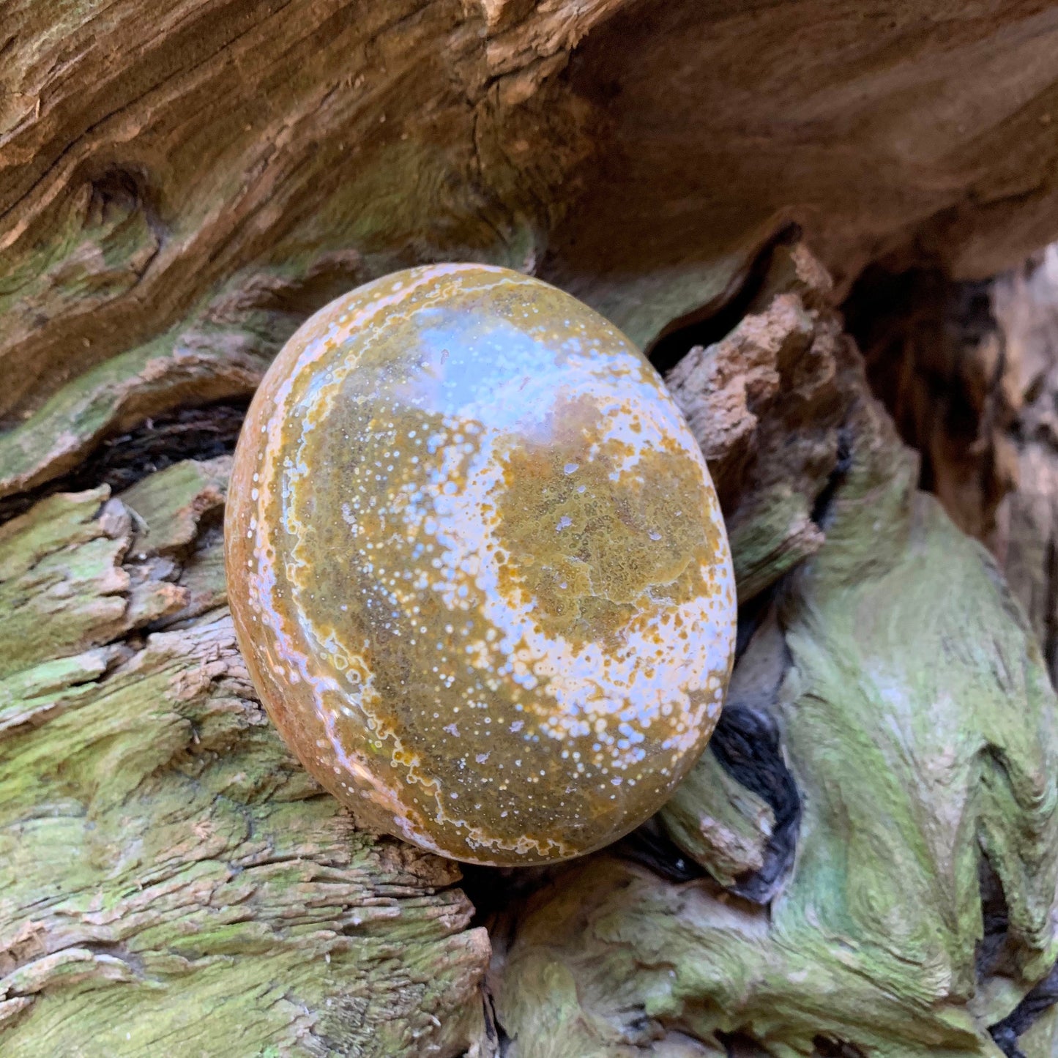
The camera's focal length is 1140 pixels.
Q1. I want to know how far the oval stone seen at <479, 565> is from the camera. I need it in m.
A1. 0.121

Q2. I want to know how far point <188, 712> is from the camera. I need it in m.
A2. 0.141

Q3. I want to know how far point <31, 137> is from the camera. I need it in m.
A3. 0.136

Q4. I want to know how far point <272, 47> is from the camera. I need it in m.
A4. 0.140

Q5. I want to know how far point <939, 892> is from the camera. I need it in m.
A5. 0.142

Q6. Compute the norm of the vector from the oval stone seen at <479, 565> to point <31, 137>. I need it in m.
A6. 0.075

